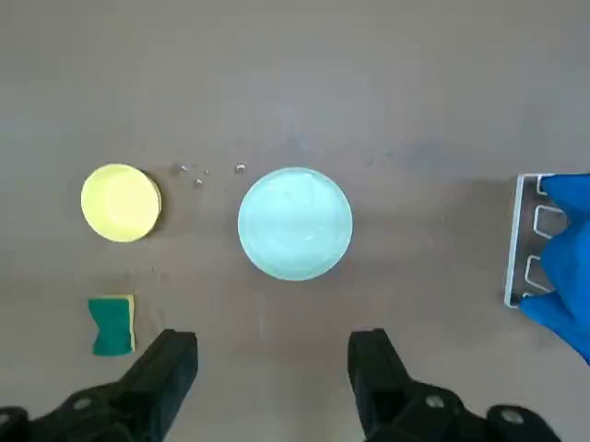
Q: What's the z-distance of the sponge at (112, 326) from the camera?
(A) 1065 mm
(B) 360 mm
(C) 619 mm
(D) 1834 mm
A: (C) 619 mm
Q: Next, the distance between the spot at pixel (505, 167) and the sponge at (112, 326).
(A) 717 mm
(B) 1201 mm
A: (A) 717 mm
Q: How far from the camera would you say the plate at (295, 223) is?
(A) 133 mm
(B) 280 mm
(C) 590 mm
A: (C) 590 mm
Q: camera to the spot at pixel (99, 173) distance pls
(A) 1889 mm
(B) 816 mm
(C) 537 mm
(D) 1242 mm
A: (C) 537 mm
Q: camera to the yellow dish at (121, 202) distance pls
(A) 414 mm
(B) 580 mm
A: (B) 580 mm
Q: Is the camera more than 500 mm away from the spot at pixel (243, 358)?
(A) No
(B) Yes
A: (B) Yes
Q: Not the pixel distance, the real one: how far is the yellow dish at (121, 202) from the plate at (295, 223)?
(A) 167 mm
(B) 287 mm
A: (B) 287 mm
